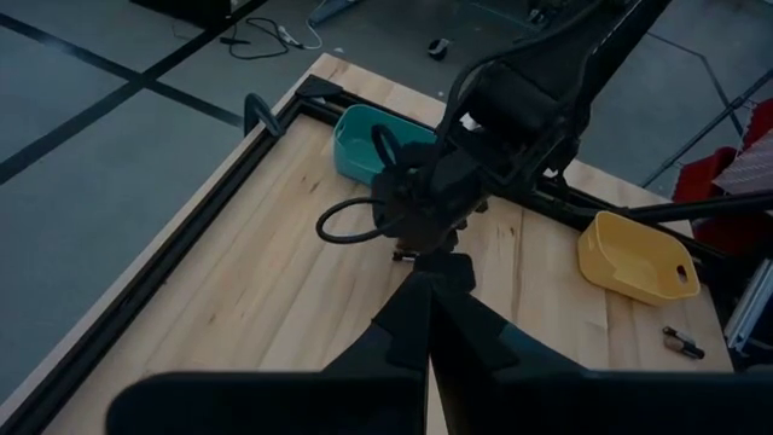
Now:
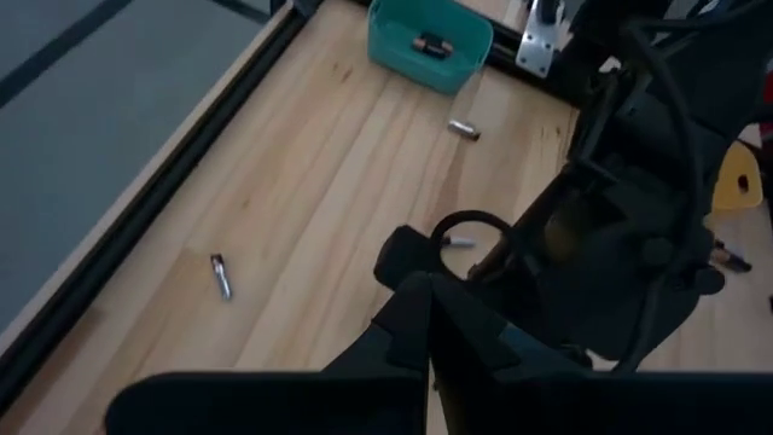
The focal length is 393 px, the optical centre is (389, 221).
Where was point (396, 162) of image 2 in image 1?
[361, 268]
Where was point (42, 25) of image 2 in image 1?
[25, 131]
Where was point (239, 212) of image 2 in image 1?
[205, 326]
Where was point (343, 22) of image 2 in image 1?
[311, 139]
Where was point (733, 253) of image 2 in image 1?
[686, 340]
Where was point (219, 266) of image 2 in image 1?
hidden
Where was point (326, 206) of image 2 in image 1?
[293, 316]
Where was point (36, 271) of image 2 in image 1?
out of view
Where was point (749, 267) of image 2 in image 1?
[702, 354]
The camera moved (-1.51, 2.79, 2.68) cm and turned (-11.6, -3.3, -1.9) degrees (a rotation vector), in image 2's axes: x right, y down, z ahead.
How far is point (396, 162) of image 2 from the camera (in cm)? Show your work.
Same point in image 1: (361, 268)
Lens distortion: small
Without the rotation = (361, 268) rotated by (11.6, 3.3, 1.9) degrees = (384, 188)
Disparity in y = 188 - 162 = 26 px
Pixels from centre = 188 - 221 = -33 px
Depth = (focal length * move down - pixels from centre * move ahead) / disparity = (393 * 2.79 - (-33) * 2.68) / 26 = (1096.47 - (-88.44)) / 26 = 1184.91 / 26 = 45.6 cm
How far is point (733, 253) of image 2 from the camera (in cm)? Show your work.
Same point in image 1: (686, 340)
Lens distortion: small
Without the rotation = (686, 340) rotated by (11.6, 3.3, 1.9) degrees = (706, 270)
Disparity in x = 706 - 733 = -27 px
Pixels from centre = 706 - 389 = 317 px
Depth = (focal length * move right - pixels from centre * move ahead) / disparity = (393 * (-1.51) - 317 * 2.68) / (-27) = (-593.43 - 849.56) / (-27) = -1442.99 / (-27) = 53.4 cm
